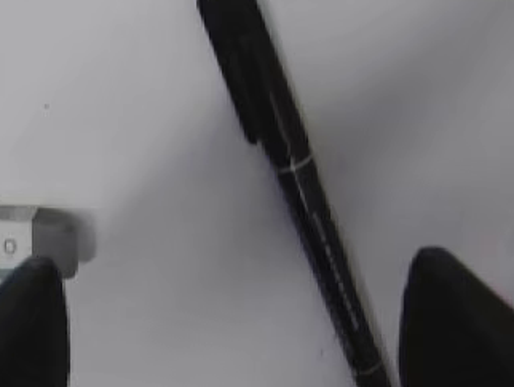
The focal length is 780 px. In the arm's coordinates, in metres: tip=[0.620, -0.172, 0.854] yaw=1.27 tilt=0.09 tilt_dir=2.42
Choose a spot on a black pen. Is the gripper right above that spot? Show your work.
Black pen: pixel (241, 43)
Going straight down, the gripper lands at: (222, 145)
Gap right in the image ≈ 0.004 m
Gap up in the image ≈ 0.027 m
Image right, in the arm's axes = (cos(yaw), sin(yaw)) = (cos(1.27), sin(1.27)) = (0.296, 0.955)
Image up, in the arm's axes = (-sin(yaw), cos(yaw)) = (-0.955, 0.296)
Move = gap right * image right + gap up * image up = 0.004 * (0.296, 0.955) + 0.027 * (-0.955, 0.296) = (-0.025, 0.012) m
New position = tip + move = (0.620, -0.172) + (-0.025, 0.012) = (0.595, -0.160) m
Length of the move = sqrt((-0.025)^2 + 0.012^2) = 0.028 m
Lined up (within 0.02 m)? 0.028 >= 0.02, so no
